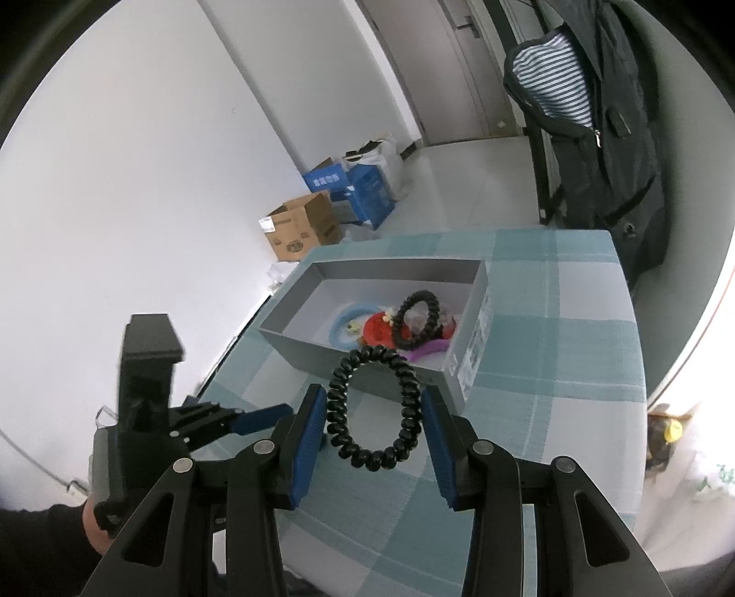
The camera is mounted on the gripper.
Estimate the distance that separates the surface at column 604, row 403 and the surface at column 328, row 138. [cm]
170.7 centimeters.

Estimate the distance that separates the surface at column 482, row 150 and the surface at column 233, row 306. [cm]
190.6 centimeters.

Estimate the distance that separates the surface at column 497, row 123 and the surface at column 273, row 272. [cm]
204.2 centimeters.

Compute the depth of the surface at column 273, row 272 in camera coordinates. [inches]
45.1 inches.

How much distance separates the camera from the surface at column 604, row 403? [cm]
13.7 centimeters.

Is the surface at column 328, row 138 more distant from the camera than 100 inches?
No.

